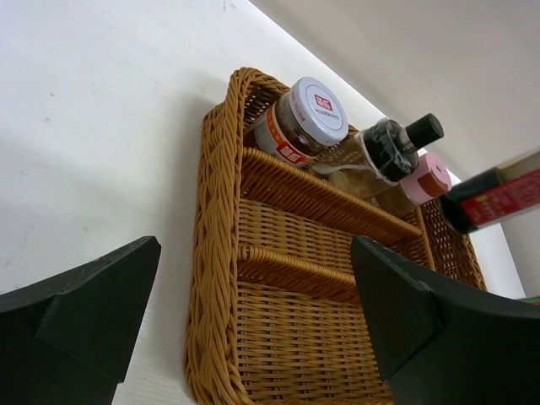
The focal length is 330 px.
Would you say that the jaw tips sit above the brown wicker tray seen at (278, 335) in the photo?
Yes.
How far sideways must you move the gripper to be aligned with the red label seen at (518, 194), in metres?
About 0.29 m to the right.
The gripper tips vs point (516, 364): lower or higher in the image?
The gripper tips are higher in the image.
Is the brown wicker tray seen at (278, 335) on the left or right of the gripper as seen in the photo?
right
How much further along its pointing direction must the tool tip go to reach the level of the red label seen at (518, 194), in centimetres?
16 cm from the fingertips.
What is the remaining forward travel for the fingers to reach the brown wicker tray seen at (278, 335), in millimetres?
About 8 mm.
